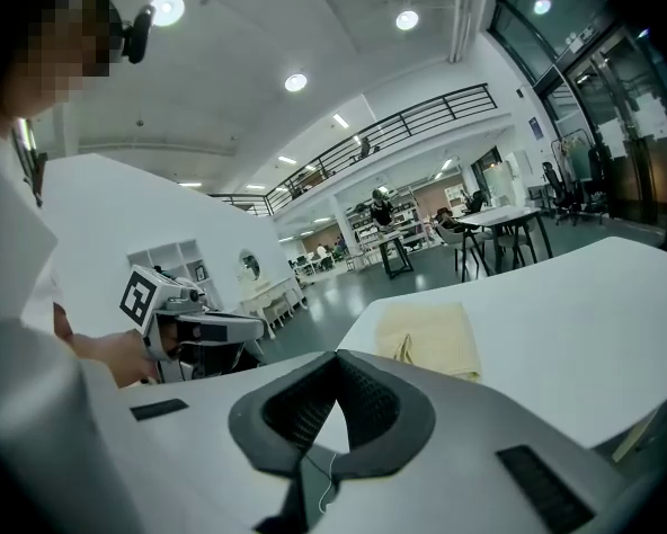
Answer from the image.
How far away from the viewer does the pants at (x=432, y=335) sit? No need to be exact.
About 0.4 metres
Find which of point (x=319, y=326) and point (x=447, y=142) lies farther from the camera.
Point (x=447, y=142)
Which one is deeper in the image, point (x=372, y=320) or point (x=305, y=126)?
Point (x=305, y=126)
